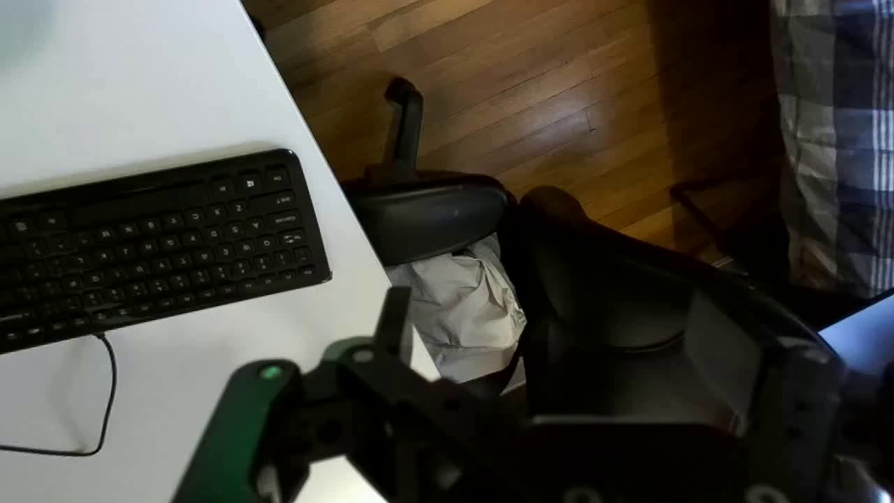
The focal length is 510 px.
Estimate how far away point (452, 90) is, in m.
1.187
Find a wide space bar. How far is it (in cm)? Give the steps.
Position in the image: (140, 205)
Edge pixels: (70, 219), (205, 192)
Size in the image = sqrt((205 - 70)^2 + (219 - 192)^2) = 138 px
Actual size ≈ 11.2 cm
Depth = focal length * actual size / size in the image = 510 * 11.2 / 138 = 41.4 cm
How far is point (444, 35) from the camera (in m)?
1.129
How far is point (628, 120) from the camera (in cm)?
131.7
